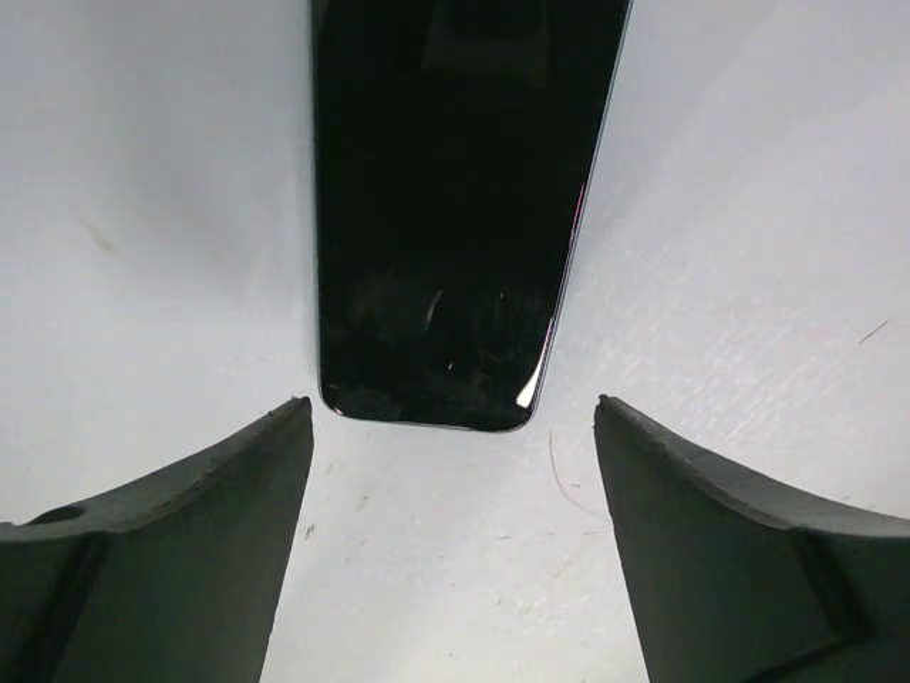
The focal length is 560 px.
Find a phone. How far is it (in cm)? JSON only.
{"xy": [459, 107], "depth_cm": 13.7}
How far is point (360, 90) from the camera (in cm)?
13.5
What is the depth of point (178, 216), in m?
0.155
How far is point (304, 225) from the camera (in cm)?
15.7
